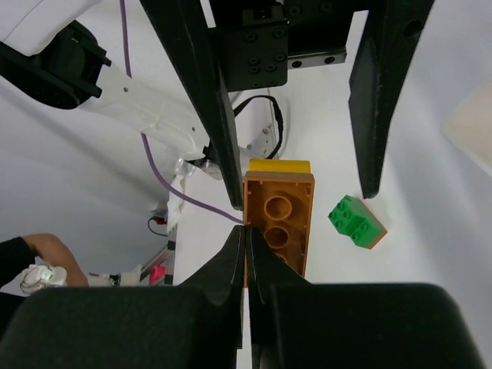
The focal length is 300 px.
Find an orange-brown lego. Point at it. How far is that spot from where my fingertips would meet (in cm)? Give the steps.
Where the fingertips would meet: pixel (245, 232), depth ≈ 14.9 cm
Orange-brown lego: pixel (277, 197), depth ≈ 14.4 cm
Ahead = object depth - fingertip depth = 14.4 - 14.9 = -0.5 cm
Right of the fingertips ≈ 1.5 cm
Down from the fingertips ≈ -1.7 cm
Total distance = √(ahead² + right² + down²) = √((-0.5)² + 1.5² + (-1.7)²) = 2.3 cm
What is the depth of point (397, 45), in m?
0.123
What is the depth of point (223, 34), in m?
0.151
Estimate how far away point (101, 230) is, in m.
1.553
